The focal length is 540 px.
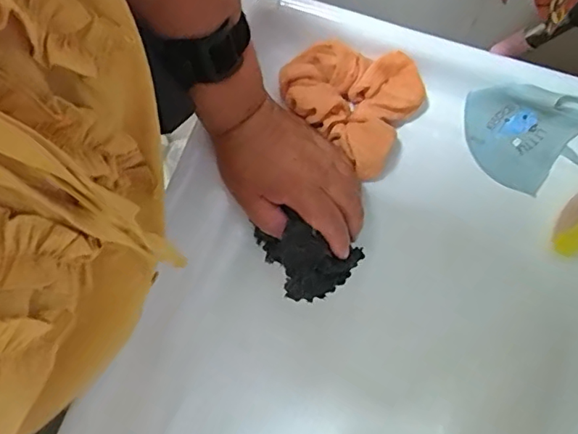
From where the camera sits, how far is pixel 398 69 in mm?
460

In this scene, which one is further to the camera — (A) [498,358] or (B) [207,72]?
(A) [498,358]

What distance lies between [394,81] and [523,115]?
0.117 meters

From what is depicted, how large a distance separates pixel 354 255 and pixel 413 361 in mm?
141

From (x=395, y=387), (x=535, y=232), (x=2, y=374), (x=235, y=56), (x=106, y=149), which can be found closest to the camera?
(x=2, y=374)

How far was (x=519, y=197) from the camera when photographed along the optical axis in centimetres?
46.9

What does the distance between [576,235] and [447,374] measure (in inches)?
7.15

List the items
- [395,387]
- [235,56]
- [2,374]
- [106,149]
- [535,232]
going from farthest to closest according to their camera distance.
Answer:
1. [395,387]
2. [535,232]
3. [235,56]
4. [106,149]
5. [2,374]

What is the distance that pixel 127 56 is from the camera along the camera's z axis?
0.228m

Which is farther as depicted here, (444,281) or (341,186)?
(444,281)

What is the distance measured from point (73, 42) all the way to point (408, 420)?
1.515 feet

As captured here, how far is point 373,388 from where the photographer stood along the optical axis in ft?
1.769

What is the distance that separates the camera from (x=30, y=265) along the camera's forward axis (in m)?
0.203

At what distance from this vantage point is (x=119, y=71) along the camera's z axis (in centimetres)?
22.8

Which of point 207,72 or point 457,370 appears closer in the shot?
point 207,72

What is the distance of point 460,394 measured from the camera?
50.8cm

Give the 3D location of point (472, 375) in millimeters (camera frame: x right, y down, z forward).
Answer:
(173, 149, 503)

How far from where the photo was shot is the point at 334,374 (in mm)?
549

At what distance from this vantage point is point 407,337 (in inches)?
20.85

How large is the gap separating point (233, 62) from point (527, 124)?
0.264 m

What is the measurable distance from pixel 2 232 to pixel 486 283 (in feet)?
1.370

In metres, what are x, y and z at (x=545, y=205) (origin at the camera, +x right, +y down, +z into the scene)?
(0.224, -0.010, 0.465)

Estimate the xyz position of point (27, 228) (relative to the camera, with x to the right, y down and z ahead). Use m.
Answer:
(-0.096, 0.004, 0.199)
